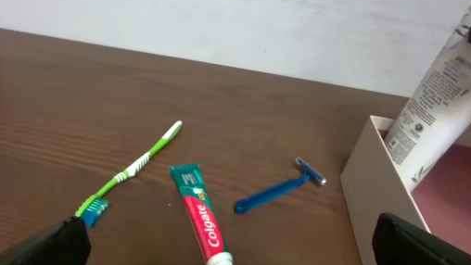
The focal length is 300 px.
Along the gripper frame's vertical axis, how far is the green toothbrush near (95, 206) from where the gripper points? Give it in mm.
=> 118 mm down
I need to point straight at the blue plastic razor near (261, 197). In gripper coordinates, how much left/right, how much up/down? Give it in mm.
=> 40 mm to the right / 138 mm down
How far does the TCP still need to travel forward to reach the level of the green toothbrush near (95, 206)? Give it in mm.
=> 145 mm
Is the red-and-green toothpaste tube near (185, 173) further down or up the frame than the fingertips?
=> Up
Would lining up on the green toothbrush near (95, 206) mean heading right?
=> Nope
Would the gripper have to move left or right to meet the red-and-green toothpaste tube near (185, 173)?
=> Left
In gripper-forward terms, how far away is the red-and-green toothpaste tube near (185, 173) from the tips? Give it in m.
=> 0.198 m
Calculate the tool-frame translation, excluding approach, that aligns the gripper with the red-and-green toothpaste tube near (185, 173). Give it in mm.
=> 41 mm to the left / 119 mm down
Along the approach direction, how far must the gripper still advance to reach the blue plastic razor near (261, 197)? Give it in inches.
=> 7.1 in
